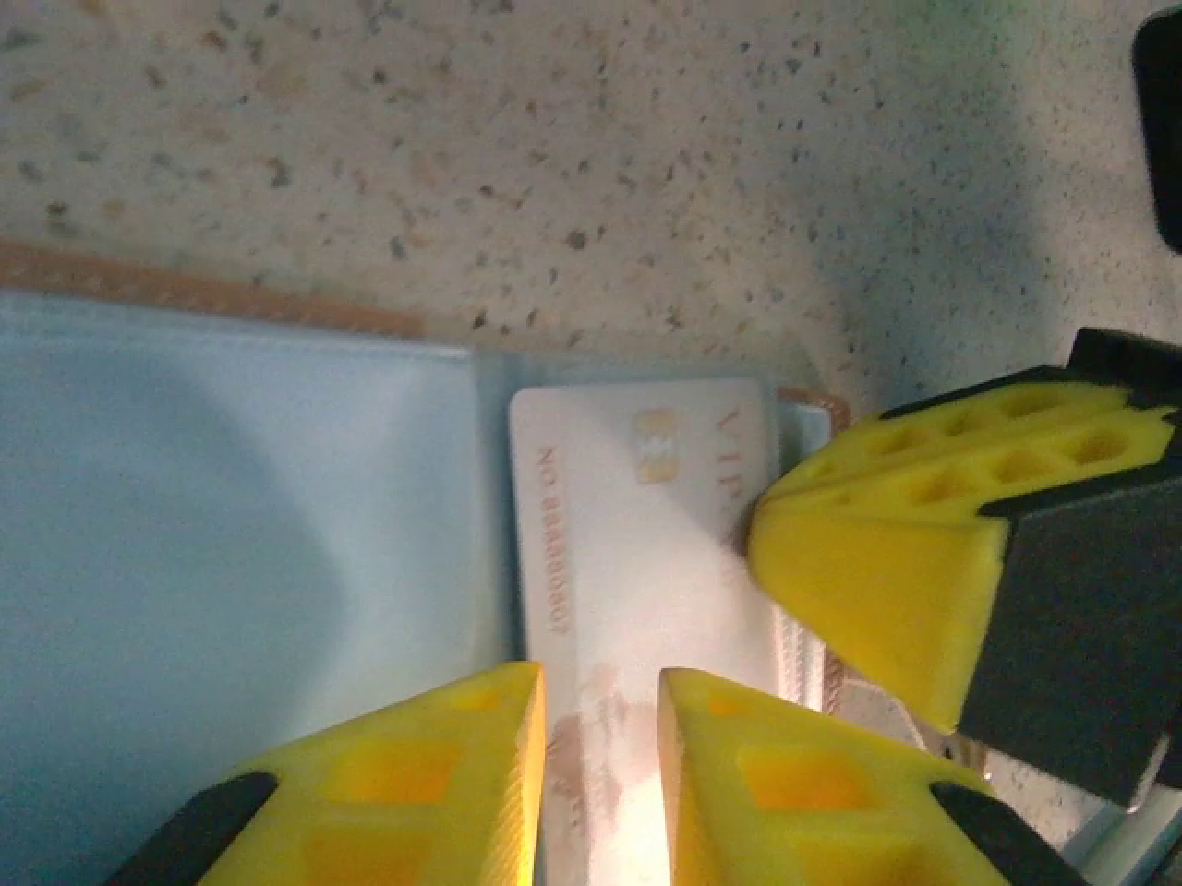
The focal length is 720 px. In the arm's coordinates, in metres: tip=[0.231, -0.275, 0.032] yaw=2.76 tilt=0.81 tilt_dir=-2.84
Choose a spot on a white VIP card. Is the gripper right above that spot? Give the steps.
White VIP card: at (628, 536)
Going straight down, the gripper lands at: (546, 680)
Error right in the image: about 0.016 m
Error up in the image: about 0.020 m
Image right, in the arm's axes = (cos(yaw), sin(yaw)) = (cos(2.76), sin(2.76)) = (-0.928, 0.372)
Image up, in the arm's axes = (-sin(yaw), cos(yaw)) = (-0.372, -0.928)
Move = error right * image right + error up * image up = 0.016 * (-0.928, 0.372) + 0.020 * (-0.372, -0.928) = (-0.022, -0.013) m
New position = tip + move = (0.231, -0.275) + (-0.022, -0.013) = (0.209, -0.288) m
Distance to move = sqrt((-0.022)^2 + (-0.013)^2) = 0.026 m
Lined up (within 0.02 m)? 0.026 >= 0.02, so no
